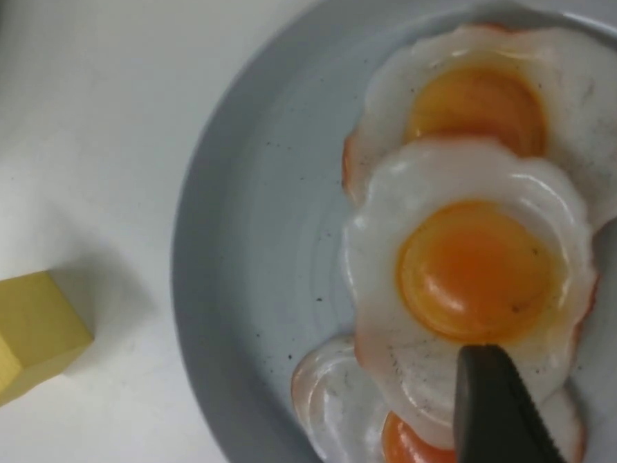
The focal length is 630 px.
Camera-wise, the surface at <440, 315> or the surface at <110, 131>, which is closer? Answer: the surface at <440, 315>
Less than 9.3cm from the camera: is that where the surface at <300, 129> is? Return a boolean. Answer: false
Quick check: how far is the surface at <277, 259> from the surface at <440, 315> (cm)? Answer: 6.1cm
